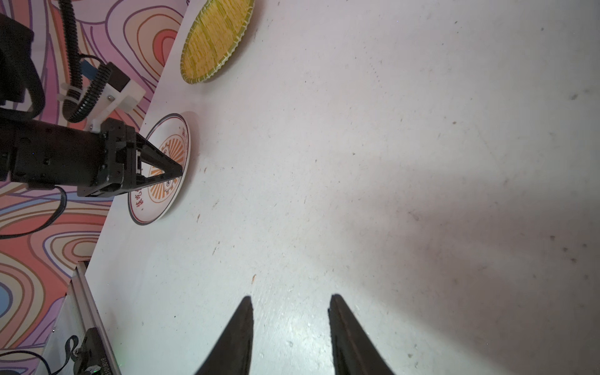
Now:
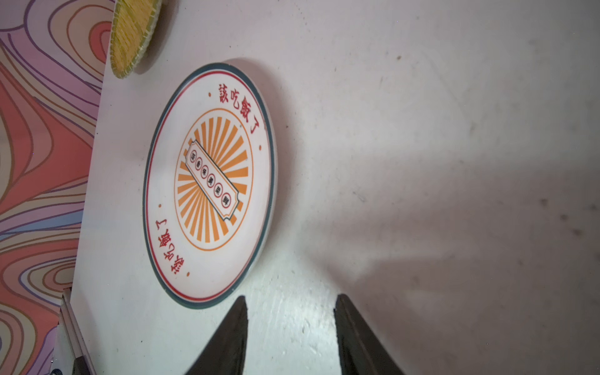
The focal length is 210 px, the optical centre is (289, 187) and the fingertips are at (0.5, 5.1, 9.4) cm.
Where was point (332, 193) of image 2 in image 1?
[390, 210]
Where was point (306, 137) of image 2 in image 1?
[371, 165]
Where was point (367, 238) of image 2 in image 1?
[418, 247]
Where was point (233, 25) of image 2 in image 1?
[310, 66]
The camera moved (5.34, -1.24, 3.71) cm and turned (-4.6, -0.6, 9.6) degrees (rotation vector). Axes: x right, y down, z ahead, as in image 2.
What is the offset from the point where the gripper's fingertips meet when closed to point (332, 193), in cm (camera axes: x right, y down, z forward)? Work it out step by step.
Same point in image 1: (390, 210)
Lens distortion: small
Corrected for the turn = (390, 210) rotated by (4.6, 0.6, -9.6) degrees = (393, 176)
Disparity in x = 393 - 332 = 61 px
Pixels from centre = 393 - 289 = 104 px
Depth = (focal length * move right - pixels from centre * move ahead) / disparity = (210 * 5.34 - 104 * 3.71) / 61 = (1121.4 - 385.84) / 61 = 735.56 / 61 = 12.1 cm
Right of the camera = (x - centre x) * depth / focal length = (332 - 289) * 12.1 / 210 = 2.5 cm
Down from the camera = (y - centre y) * depth / focal length = (193 - 187) * 12.1 / 210 = 0.3 cm
From the fingertips = (right, down, depth) - fingertips = (2.5, 0.3, 12.1) - (0.5, 5.1, 9.4) = (2.0, -4.8, 2.7) cm
If I closed now, would that point be between the fingertips? no
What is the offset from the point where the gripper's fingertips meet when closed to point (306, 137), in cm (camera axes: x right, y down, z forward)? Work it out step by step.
Same point in image 1: (371, 165)
Lens distortion: small
Corrected for the turn = (371, 165) rotated by (4.6, 0.6, -9.6) degrees = (368, 134)
Disparity in x = 368 - 306 = 62 px
Pixels from centre = 368 - 289 = 79 px
Depth = (focal length * move right - pixels from centre * move ahead) / disparity = (210 * 5.34 - 79 * 3.71) / 62 = (1121.4 - 293.09) / 62 = 828.31 / 62 = 13.4 cm
Right of the camera ≈ 1.1 cm
Down from the camera ≈ -2.9 cm
From the fingertips = (right, down, depth) - fingertips = (1.1, -2.9, 13.4) - (0.5, 5.1, 9.4) = (0.6, -8.0, 4.0) cm
If I closed now, would that point be between the fingertips? no
